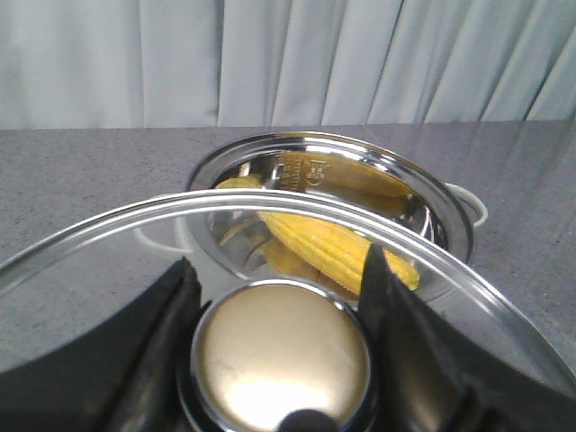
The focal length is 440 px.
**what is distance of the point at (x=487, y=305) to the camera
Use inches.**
Looks like 6.9 in.

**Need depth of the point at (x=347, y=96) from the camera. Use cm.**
I'd say 78.6 cm.

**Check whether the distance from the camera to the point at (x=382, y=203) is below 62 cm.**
Yes

